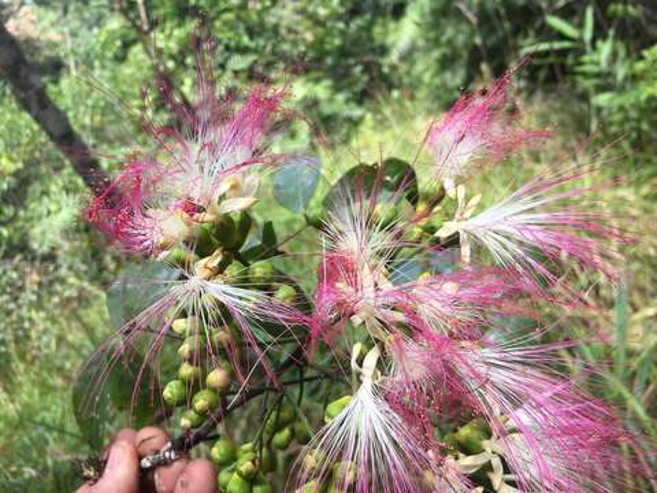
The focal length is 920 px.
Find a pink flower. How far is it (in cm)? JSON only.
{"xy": [542, 229], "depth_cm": 38.4}
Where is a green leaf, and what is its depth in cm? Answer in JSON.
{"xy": [136, 291], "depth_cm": 38.3}
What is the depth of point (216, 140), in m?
0.39
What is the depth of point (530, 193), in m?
0.40
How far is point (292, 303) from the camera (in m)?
0.34
